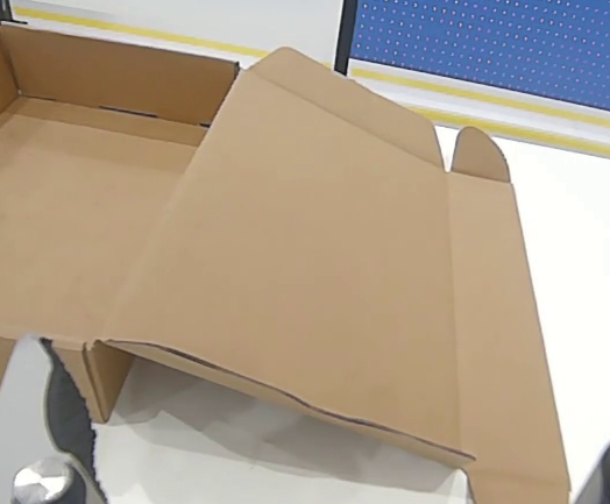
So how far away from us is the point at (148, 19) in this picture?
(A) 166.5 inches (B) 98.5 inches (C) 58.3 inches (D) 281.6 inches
B
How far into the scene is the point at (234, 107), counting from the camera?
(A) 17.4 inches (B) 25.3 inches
A
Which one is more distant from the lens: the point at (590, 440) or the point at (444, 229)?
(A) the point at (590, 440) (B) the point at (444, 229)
B
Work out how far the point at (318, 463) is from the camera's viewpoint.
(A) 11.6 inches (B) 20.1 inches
A
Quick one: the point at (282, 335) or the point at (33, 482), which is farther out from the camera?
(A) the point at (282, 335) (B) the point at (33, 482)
A
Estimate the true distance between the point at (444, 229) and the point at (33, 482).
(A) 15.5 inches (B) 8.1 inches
A
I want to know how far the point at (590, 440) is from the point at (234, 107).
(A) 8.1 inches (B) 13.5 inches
B
